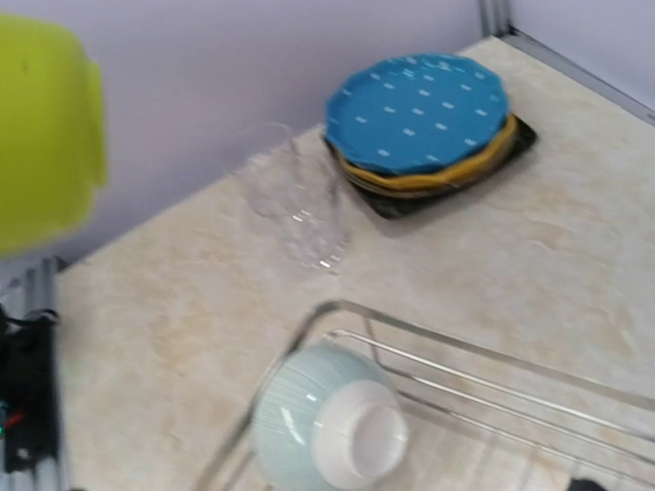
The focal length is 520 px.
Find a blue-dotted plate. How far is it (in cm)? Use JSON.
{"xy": [410, 115], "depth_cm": 55.2}
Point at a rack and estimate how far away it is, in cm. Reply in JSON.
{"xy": [487, 434], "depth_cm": 37.0}
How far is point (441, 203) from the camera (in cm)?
53.3
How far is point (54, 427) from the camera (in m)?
0.491
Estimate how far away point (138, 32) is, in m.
0.570
